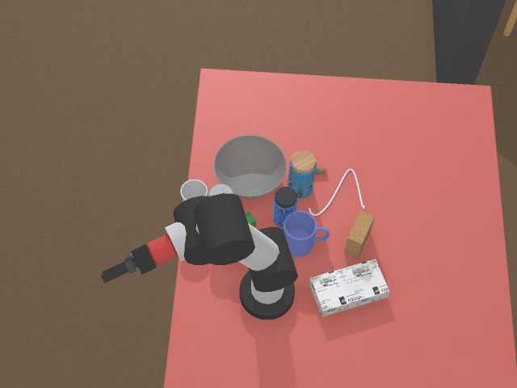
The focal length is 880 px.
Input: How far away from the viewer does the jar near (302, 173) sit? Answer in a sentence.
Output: The jar near (302, 173) sits about 2.24 m away.
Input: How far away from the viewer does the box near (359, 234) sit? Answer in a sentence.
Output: The box near (359, 234) sits about 2.20 m away.
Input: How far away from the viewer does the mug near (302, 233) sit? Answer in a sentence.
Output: The mug near (302, 233) sits about 2.29 m away.
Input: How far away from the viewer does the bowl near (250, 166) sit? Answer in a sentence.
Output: The bowl near (250, 166) sits about 2.39 m away.
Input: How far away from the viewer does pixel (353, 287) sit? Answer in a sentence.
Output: Pixel (353, 287) sits about 2.18 m away.
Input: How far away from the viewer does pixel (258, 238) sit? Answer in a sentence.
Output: Pixel (258, 238) sits about 1.90 m away.
